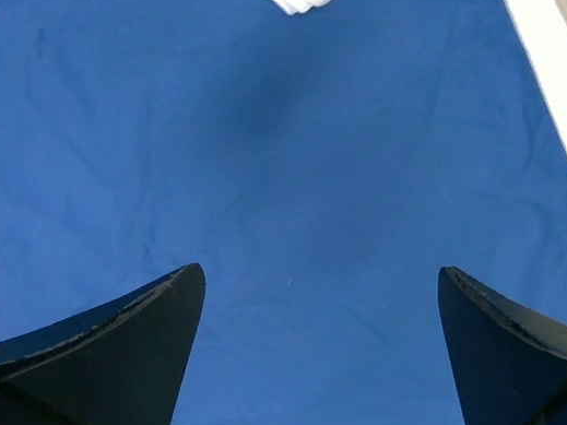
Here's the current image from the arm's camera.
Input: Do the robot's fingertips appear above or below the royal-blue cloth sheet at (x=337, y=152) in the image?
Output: Below.
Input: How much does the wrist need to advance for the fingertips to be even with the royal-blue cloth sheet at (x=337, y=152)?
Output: Roughly 15.0 cm.
